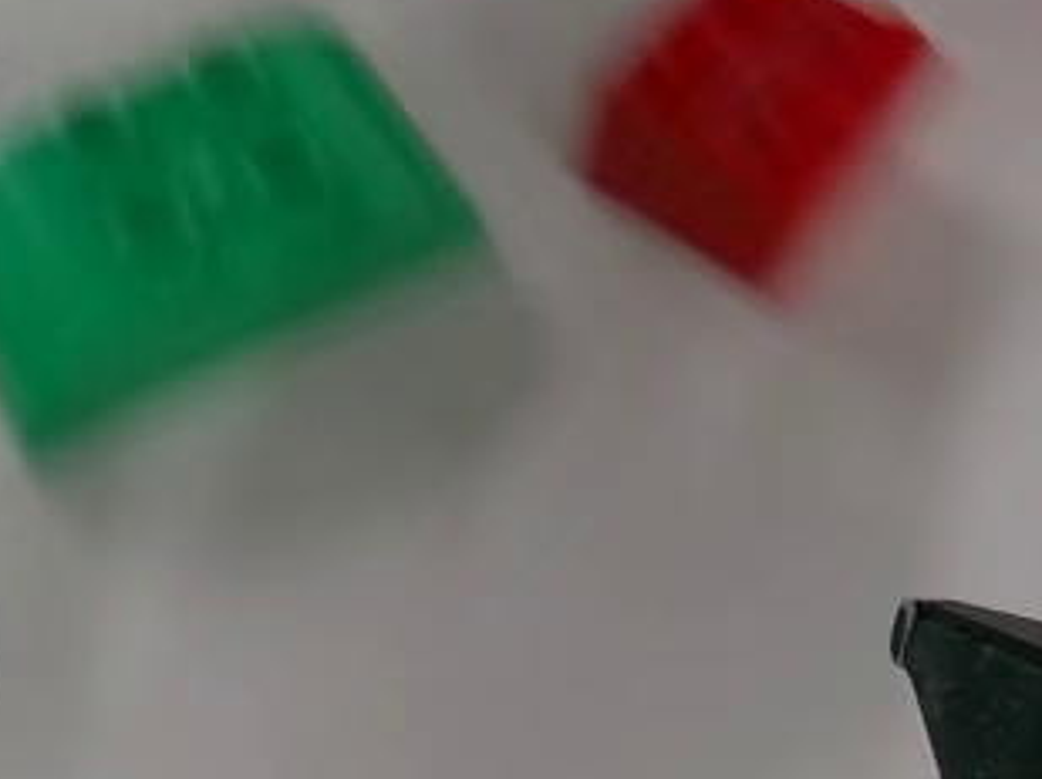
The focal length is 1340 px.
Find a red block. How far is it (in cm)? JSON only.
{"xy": [753, 96], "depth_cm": 16.8}
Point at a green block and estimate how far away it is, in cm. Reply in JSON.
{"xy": [251, 187], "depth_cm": 15.9}
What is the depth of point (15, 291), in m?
0.155
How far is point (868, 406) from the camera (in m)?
0.171
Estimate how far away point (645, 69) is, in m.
0.170
